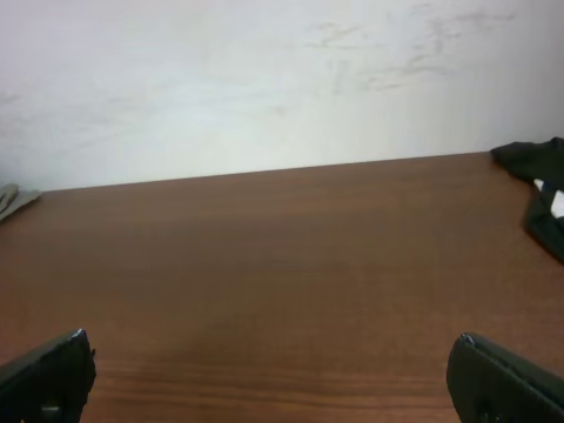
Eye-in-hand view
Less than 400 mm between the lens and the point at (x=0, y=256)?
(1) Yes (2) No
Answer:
(2) No
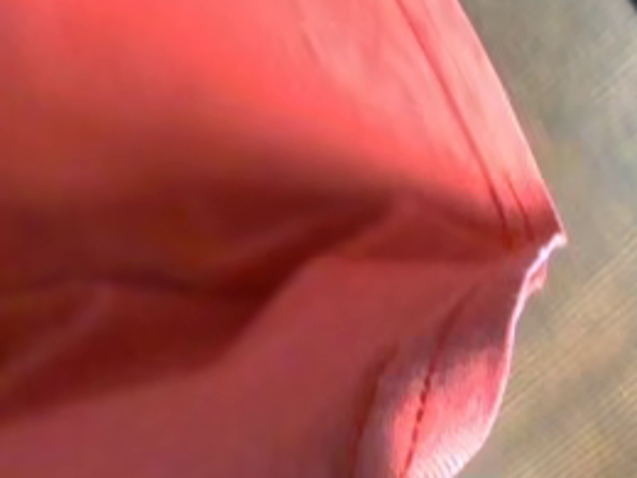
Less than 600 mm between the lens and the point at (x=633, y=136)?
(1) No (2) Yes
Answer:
(2) Yes
